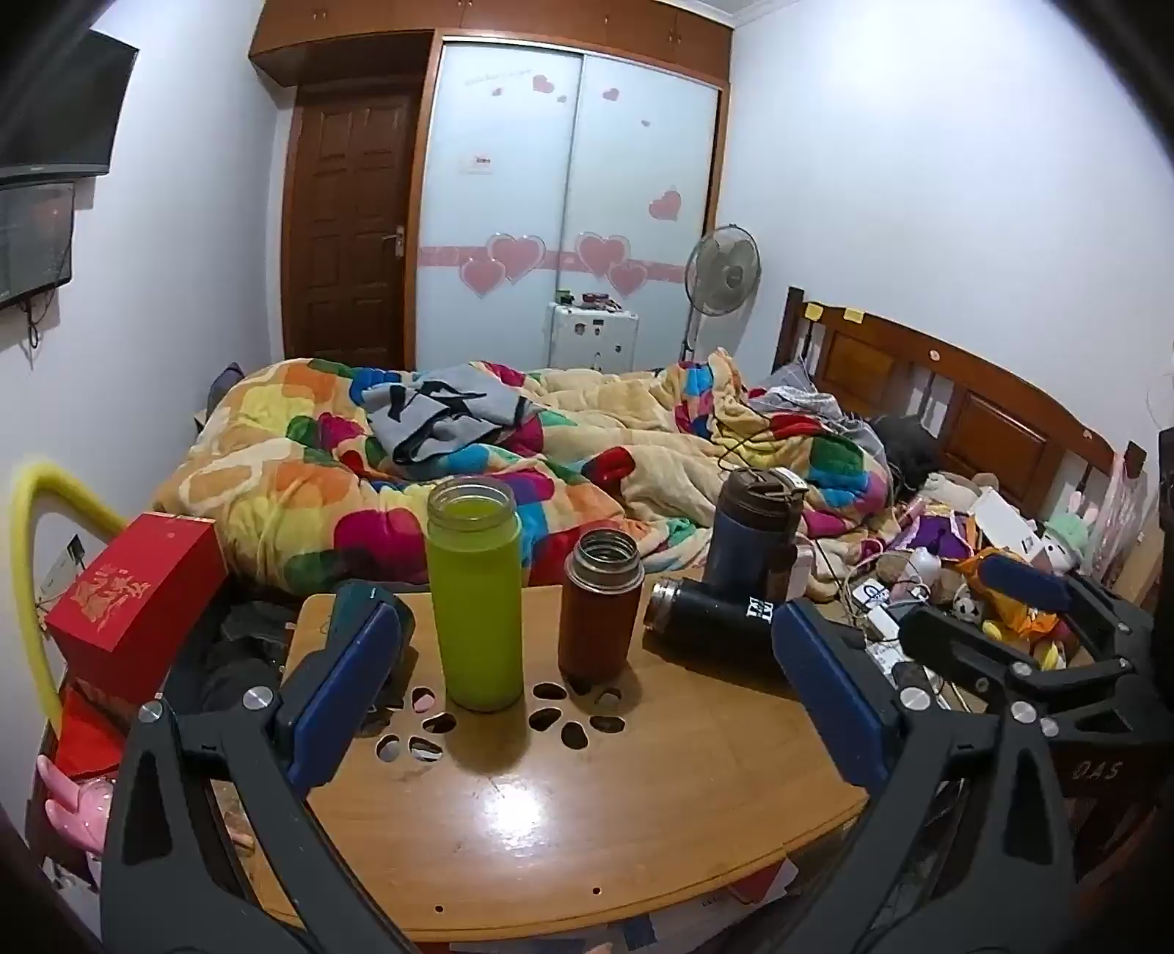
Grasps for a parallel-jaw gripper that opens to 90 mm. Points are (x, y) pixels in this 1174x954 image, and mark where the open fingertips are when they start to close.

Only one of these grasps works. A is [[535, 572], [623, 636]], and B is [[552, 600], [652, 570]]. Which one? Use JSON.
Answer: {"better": "B", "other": "slips"}

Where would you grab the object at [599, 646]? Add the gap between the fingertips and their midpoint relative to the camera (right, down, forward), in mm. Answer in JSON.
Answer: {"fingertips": [[550, 573], [655, 590]], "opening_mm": 80, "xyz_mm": [11, 80, 332]}

